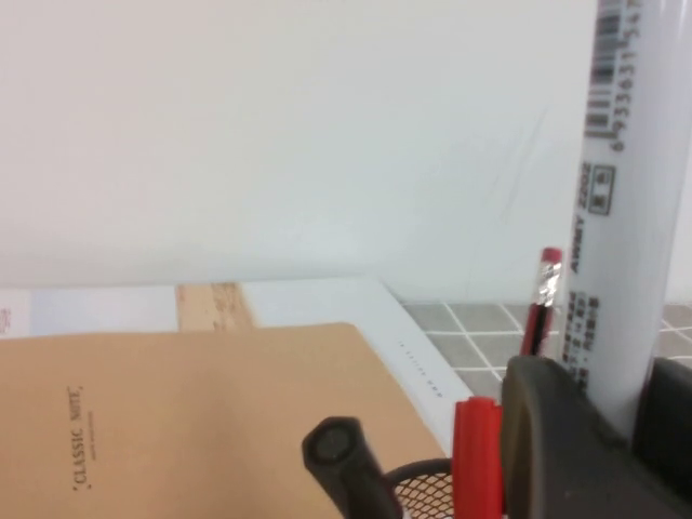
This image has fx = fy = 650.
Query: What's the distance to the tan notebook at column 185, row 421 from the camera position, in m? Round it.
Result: 0.31 meters.
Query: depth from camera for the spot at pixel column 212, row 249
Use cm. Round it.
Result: 45 centimeters.
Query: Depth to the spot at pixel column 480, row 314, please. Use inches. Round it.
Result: 20 inches.
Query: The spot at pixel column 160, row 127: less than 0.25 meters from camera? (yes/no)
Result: No.
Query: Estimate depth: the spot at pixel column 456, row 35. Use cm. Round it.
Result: 41 centimeters.
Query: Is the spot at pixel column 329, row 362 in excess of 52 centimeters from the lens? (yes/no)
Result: No.
